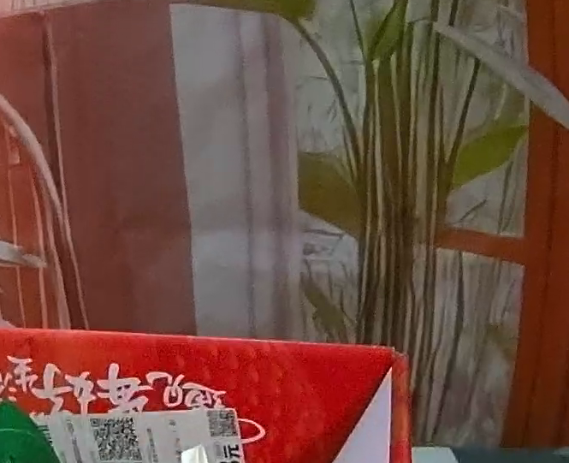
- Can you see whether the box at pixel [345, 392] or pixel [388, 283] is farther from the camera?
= pixel [388, 283]
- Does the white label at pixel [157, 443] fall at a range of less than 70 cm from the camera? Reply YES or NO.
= YES
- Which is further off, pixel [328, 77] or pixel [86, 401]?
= pixel [328, 77]
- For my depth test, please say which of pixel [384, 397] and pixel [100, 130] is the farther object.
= pixel [100, 130]
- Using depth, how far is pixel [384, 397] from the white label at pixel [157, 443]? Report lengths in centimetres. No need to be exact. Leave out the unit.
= 11
